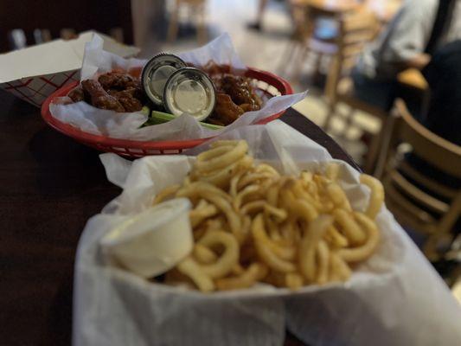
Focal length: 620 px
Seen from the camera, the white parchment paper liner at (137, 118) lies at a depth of 23.4 inches.
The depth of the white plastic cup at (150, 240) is 16.7 inches.
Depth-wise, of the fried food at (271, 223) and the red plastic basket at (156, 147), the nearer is the fried food.
